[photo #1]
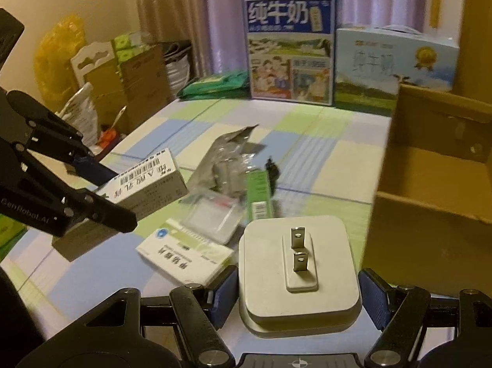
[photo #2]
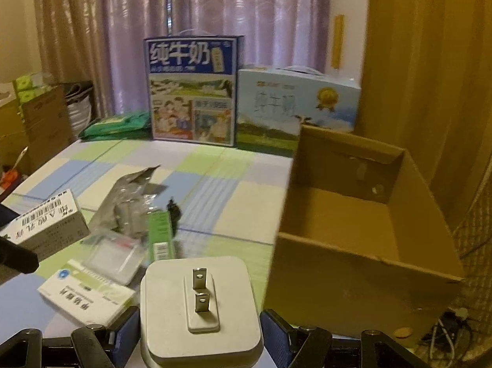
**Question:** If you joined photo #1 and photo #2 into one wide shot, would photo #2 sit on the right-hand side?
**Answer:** yes

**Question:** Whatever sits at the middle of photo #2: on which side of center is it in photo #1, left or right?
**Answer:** right

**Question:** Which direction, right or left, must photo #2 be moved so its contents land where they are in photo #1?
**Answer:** right

